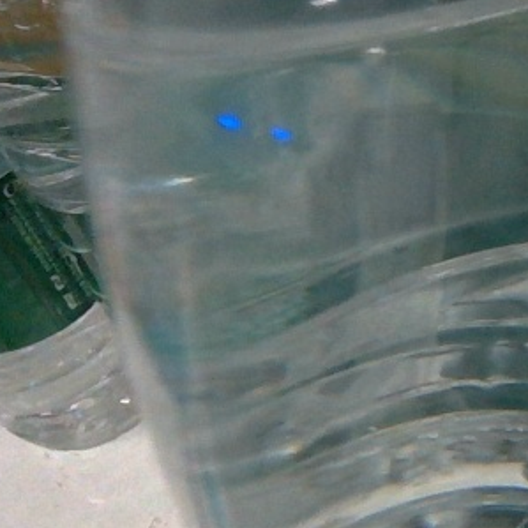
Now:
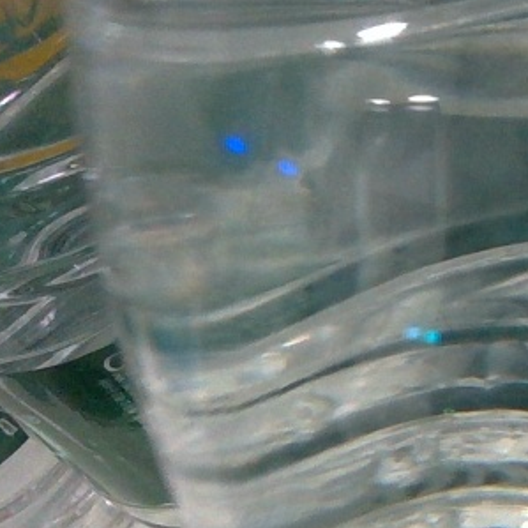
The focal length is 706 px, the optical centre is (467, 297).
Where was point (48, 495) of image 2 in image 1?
[101, 358]
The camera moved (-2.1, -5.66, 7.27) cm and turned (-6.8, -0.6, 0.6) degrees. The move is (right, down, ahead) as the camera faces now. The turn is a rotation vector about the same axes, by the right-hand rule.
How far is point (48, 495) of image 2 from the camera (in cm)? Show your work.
Same point in image 1: (101, 358)
Lens distortion: too large to triangulate
Depth by eye ≈ 17.6 cm
